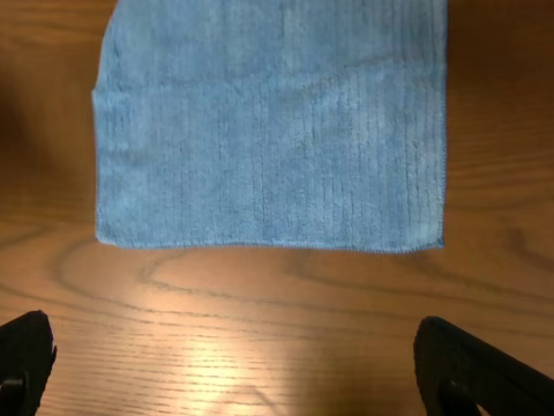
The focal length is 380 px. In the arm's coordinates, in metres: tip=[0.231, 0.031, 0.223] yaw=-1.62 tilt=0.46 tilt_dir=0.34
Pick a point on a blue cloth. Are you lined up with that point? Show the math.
Blue cloth: pixel (270, 98)
Spot straight below the gripper: (281, 246)
Gap right in the image ≈ -0.009 m
Gap up in the image ≈ 0.128 m
Image right, in the arm's axes = (cos(yaw), sin(yaw)) = (cos(-1.62), sin(-1.62)) = (-0.049, -0.999)
Image up, in the arm's axes = (-sin(yaw), cos(yaw)) = (0.999, -0.049)
Move = gap right * image right + gap up * image up = -0.009 * (-0.049, -0.999) + 0.128 * (0.999, -0.049) = (0.128, 0.003) m
Goal = tip + move = (0.231, 0.031) + (0.128, 0.003) = (0.359, 0.034) m
Length of the move = sqrt(0.128^2 + 0.003^2) = 0.128 m
Lined up (within 0.02 m)? 0.128 >= 0.02, so no
